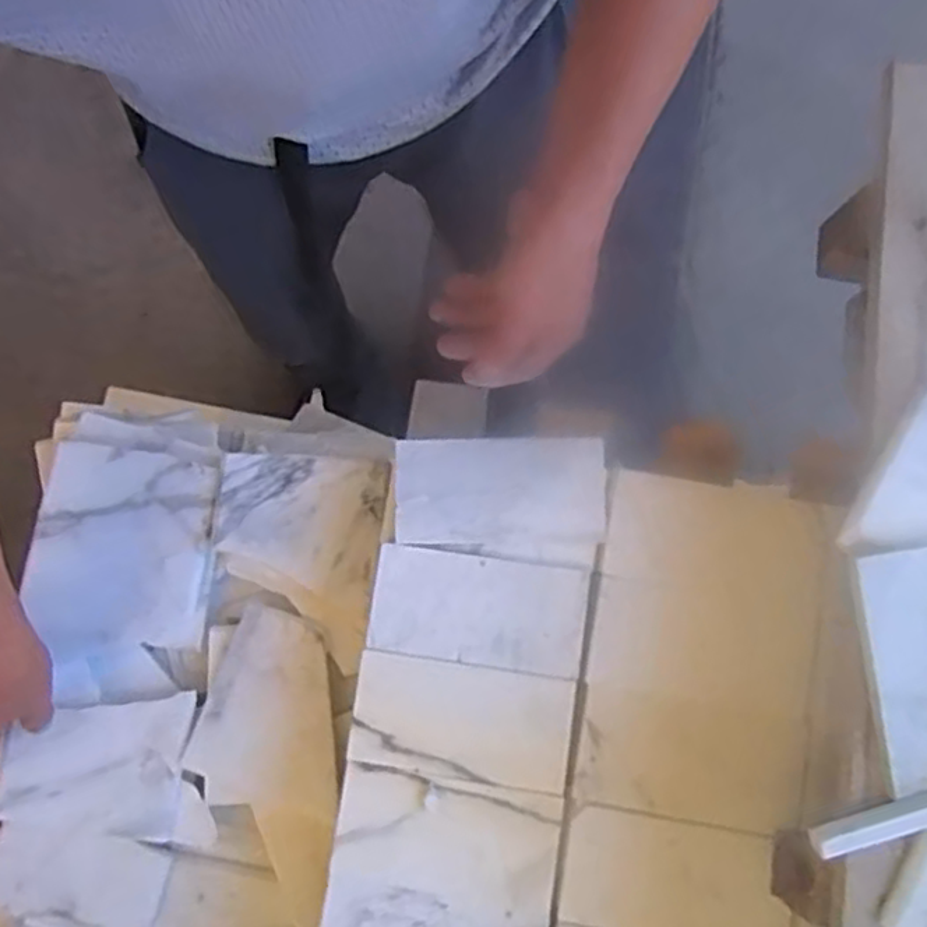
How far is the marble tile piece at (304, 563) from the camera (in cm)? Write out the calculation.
Endpoints: (345, 459), (345, 675)
Physical span ≈ 17.7 cm
Apparent span = 675 − 459 = 216 px
Focal length ≈ 850 px
Depth = focal length × physical span / apparent span = 850 × 17.7 / 216 = 69.7 cm
